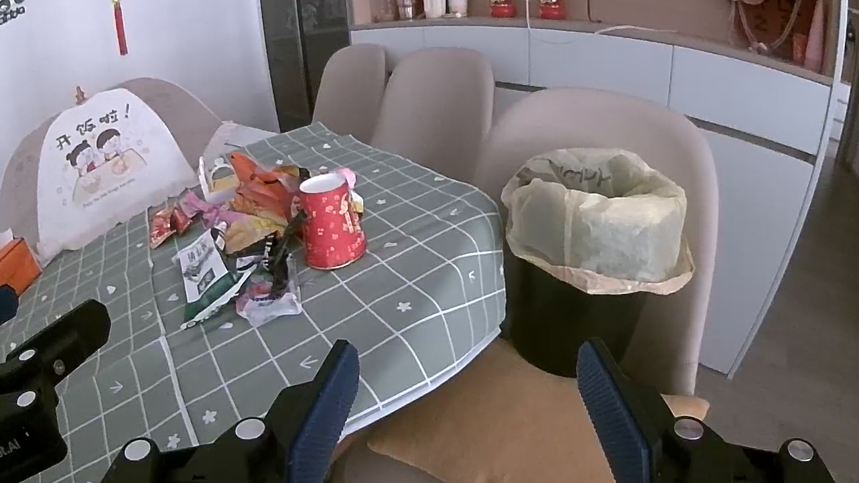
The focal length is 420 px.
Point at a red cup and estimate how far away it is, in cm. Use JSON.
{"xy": [333, 236], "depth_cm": 40.5}
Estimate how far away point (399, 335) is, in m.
0.338
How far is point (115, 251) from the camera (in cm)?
46.3
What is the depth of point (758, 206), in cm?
87.6
